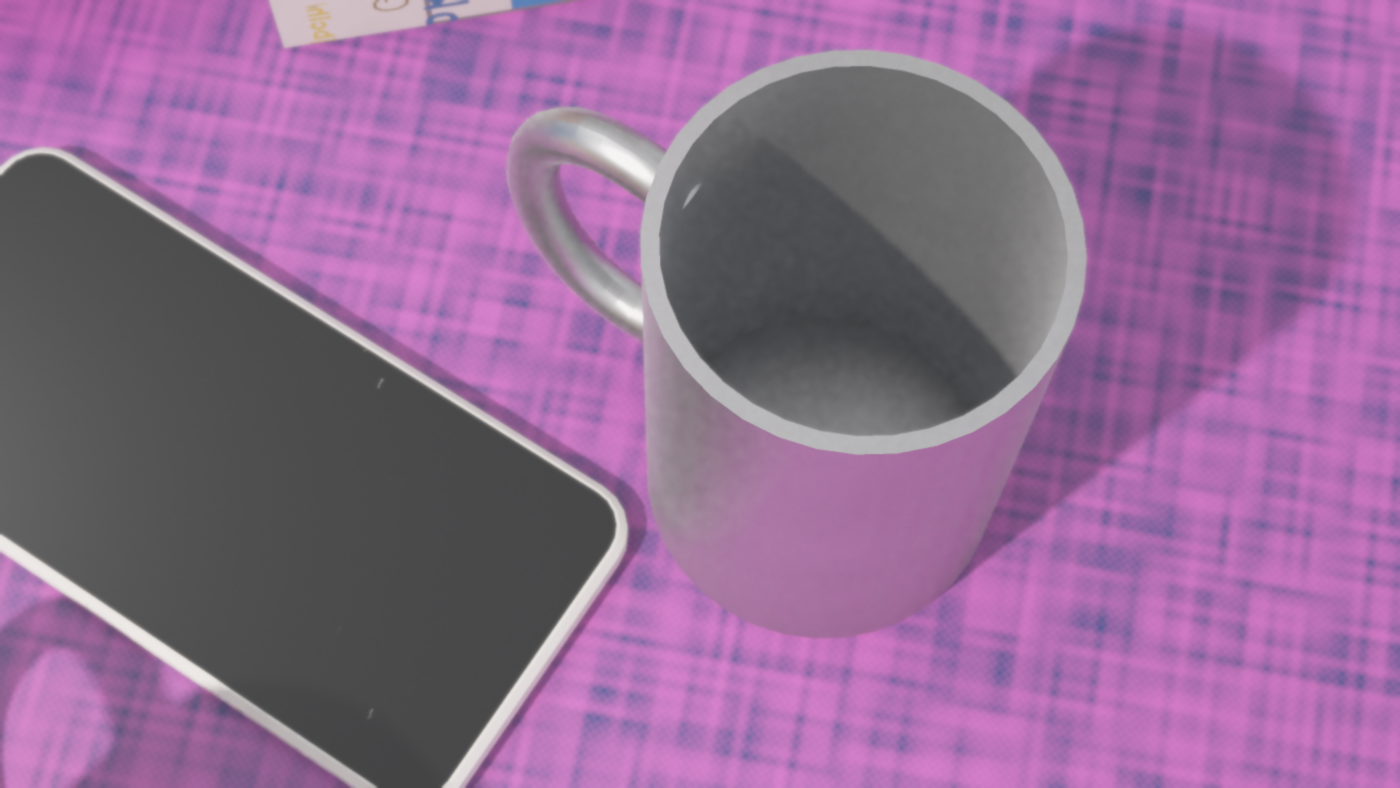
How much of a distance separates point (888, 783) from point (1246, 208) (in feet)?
0.49

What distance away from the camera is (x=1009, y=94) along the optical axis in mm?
482

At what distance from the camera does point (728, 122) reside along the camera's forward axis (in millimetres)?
363

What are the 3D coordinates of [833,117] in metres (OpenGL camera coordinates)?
(0.023, 0.048, -0.377)

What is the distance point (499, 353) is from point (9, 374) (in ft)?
0.33

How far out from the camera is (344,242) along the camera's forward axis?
1.533 ft

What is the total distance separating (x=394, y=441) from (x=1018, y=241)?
13.7 centimetres

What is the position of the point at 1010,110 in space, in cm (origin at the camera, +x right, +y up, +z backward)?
(5.1, 4.6, -35.9)

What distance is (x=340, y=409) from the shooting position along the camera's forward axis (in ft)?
1.46

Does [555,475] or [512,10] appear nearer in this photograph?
[555,475]

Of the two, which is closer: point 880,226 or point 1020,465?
point 880,226

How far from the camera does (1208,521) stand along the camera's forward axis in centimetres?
44.7

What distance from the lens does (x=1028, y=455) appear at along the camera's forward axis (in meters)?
0.45

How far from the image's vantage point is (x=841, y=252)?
428mm

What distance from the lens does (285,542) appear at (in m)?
0.43

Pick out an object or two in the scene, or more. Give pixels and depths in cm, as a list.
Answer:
- mug (826, 315): 45.7 cm

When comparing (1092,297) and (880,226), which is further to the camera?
(1092,297)

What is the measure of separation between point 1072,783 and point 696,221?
0.14 meters
